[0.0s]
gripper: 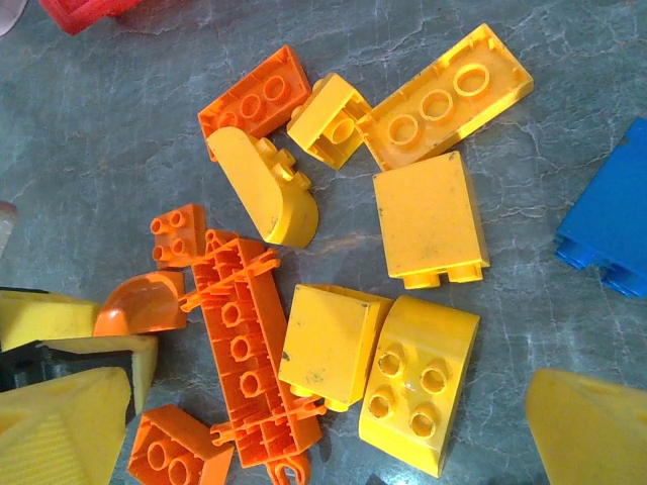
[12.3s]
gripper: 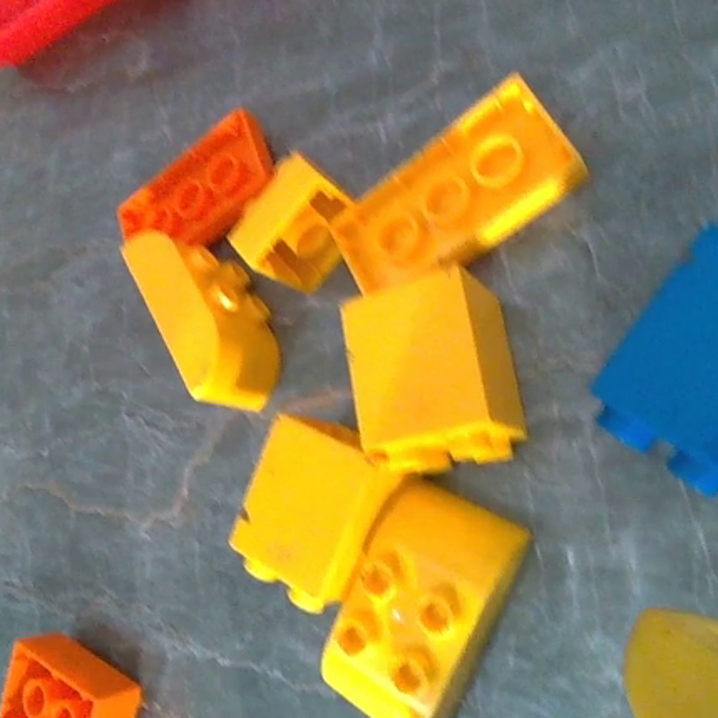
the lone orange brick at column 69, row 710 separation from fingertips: 6.4in
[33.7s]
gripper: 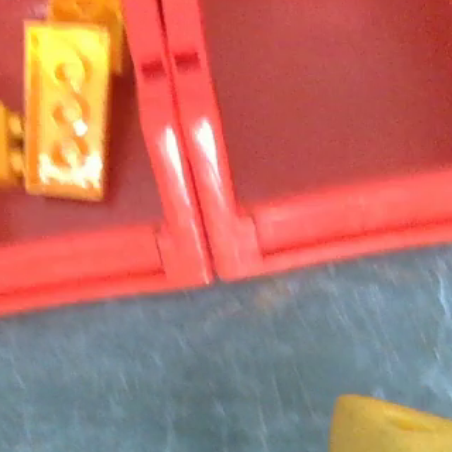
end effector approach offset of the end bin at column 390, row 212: 3.4in
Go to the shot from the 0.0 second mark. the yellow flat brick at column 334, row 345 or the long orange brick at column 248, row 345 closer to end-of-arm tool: the yellow flat brick
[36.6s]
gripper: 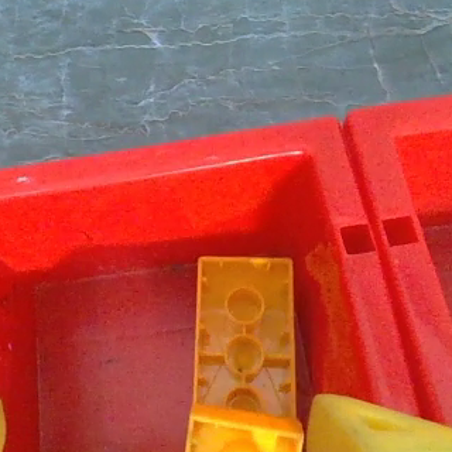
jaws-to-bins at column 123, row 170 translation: left by 0.3in / up by 0.8in / forward by 2.6in
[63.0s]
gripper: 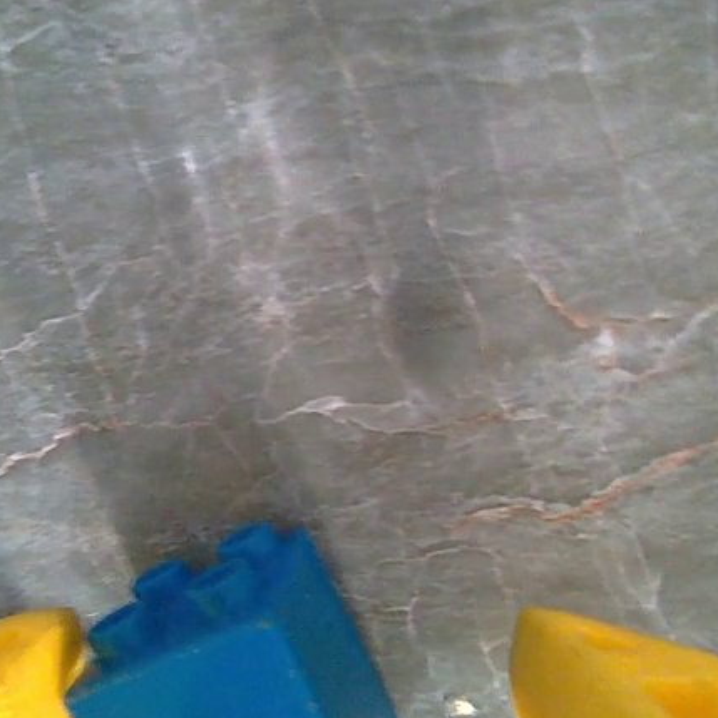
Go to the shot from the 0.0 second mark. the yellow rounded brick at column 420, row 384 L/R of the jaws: right
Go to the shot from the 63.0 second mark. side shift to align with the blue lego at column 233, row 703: left by 0.3in
